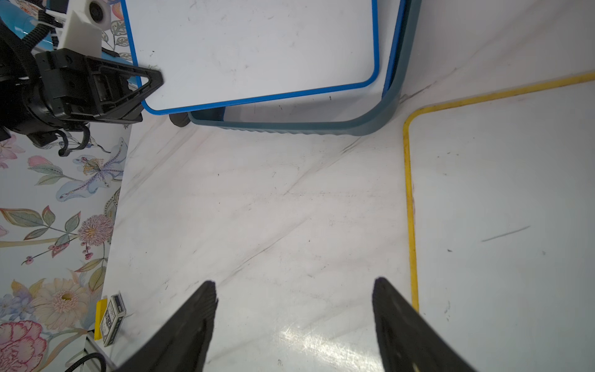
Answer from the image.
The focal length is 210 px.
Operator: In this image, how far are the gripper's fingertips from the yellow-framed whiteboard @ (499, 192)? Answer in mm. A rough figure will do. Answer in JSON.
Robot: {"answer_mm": 214}
